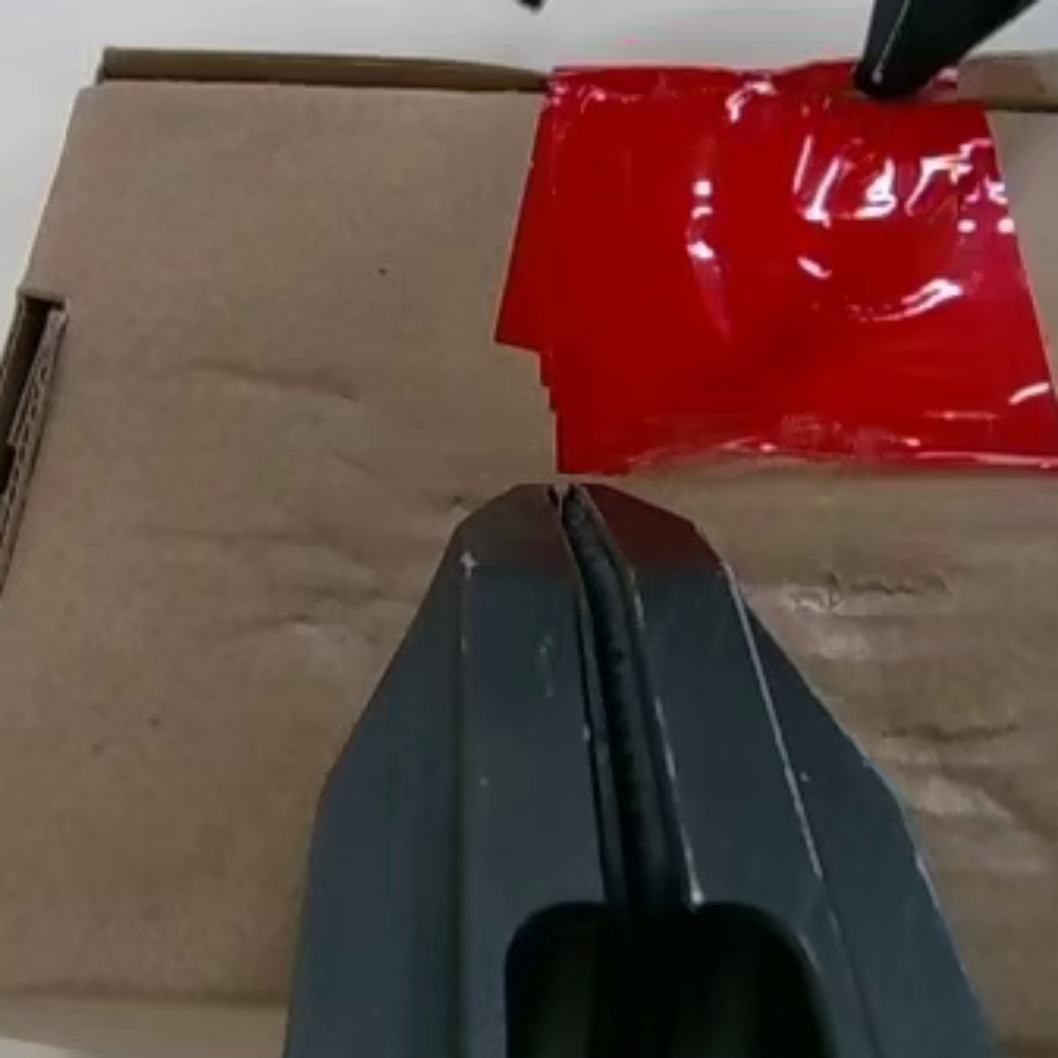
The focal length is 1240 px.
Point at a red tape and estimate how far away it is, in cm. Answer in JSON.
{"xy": [764, 265], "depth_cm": 12.0}
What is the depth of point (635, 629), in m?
0.069
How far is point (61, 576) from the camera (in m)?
0.104
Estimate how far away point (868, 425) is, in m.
0.112
